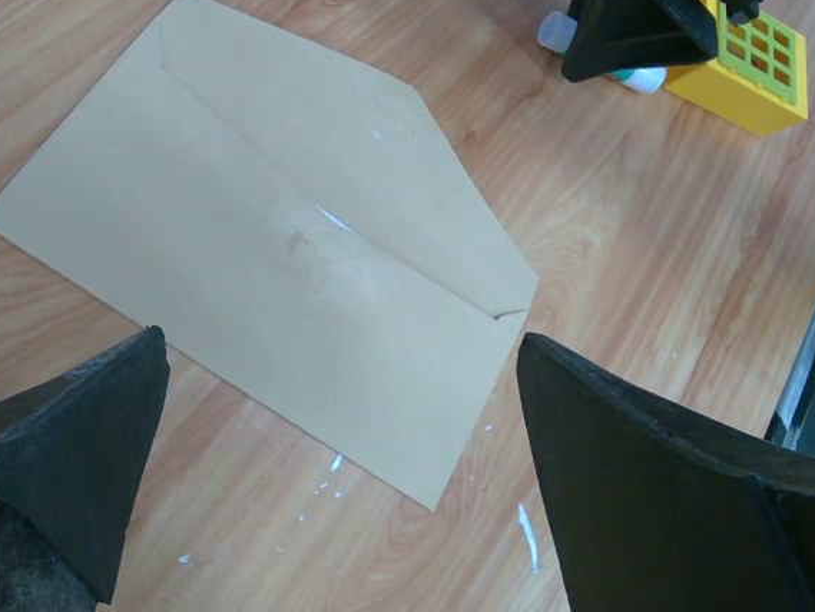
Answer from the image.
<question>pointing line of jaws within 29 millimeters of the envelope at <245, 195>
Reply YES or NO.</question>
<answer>NO</answer>
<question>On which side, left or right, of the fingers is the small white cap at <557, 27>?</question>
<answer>Right, as far as I can tell.</answer>
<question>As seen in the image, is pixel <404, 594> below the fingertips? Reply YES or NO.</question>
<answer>YES.</answer>
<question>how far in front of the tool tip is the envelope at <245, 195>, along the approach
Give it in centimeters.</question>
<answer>About 11.1 centimeters along the axis.</answer>
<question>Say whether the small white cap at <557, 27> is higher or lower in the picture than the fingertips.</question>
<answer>In the picture, the small white cap at <557, 27> appears higher than the fingertips.</answer>
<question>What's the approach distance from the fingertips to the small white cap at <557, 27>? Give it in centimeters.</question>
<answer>The small white cap at <557, 27> is 24.4 centimeters ahead.</answer>
